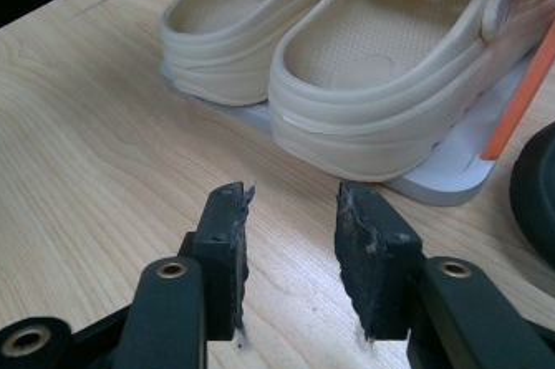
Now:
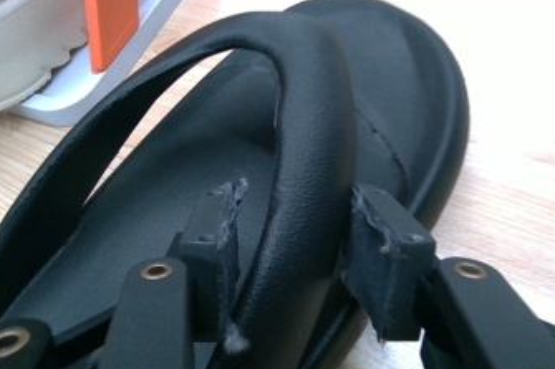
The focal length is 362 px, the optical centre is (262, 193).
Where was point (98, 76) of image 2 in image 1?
[488, 164]
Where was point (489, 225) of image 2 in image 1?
out of view
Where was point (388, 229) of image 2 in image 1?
on the gripper
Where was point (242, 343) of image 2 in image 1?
moved
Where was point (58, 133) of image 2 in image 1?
[428, 212]
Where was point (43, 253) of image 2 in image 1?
hidden
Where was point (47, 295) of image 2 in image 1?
out of view
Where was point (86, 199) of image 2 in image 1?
hidden
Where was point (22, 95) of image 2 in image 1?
[409, 168]
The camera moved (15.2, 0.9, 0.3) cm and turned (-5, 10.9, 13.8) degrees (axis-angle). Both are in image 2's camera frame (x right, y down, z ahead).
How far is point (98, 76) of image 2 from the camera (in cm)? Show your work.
Match in image 1: (488, 164)
Lens distortion: small
Corrected for the turn = (488, 164) rotated by (5, -10.9, -13.8) degrees = (389, 95)
Parallax in x = 389 - 98 = 291 px
Pixels from centre = 389 - 262 = 127 px
Depth = (focal length * move right - pixels from centre * move ahead) / parallax = (362 * 15.2 - 127 * 0.3) / 291 = (5502.4 - 38.1) / 291 = 5464.3 / 291 = 18.8 cm
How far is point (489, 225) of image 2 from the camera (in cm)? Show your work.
Match in image 1: out of view, so can't triangulate
Estimated depth ~ 13.3 cm
